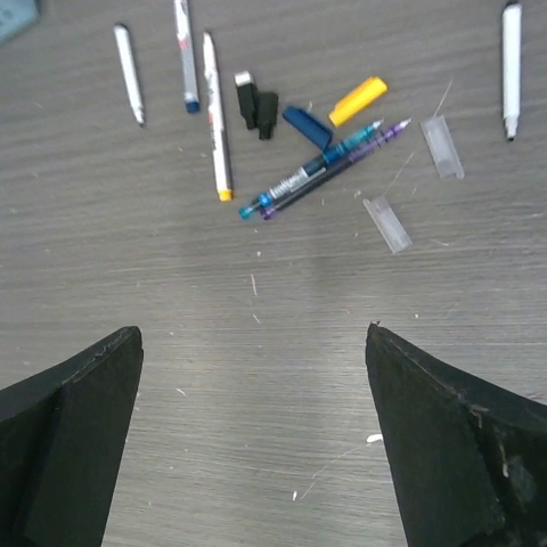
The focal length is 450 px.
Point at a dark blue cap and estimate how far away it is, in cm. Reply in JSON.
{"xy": [305, 124], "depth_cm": 31.8}
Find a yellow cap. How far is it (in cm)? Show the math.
Position in the image: (357, 100)
Edges: (331, 121), (382, 81)
Size in pixels = √((382 - 331)² + (121 - 81)²) = 65 px
Physical size ≈ 4.2 cm
Depth = focal length · physical size / size in pixels = 450 · 4.2 / 65 = 29.1 cm
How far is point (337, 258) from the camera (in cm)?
32.8
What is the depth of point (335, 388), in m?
0.34
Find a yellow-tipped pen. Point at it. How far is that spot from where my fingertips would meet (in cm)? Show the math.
Where the fingertips would meet: at (249, 332), depth ≈ 14.9 cm
Yellow-tipped pen: at (215, 114), depth ≈ 34.2 cm
Ahead = object depth - fingertip depth = 34.2 - 14.9 = 19.3 cm
Right of the fingertips ≈ -2.9 cm
Down from the fingertips ≈ -14.4 cm
Total distance = √(ahead² + right² + down²) = √(19.3² + (-2.9)² + (-14.4)²) = 24.3 cm
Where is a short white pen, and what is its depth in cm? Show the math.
Position in the image: (129, 89)
Edges: (119, 24), (142, 126)
Size in pixels = √((142 - 119)² + (126 - 24)²) = 105 px
Physical size ≈ 8.5 cm
Depth = focal length · physical size / size in pixels = 450 · 8.5 / 105 = 36.4 cm
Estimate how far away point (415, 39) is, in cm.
30.0
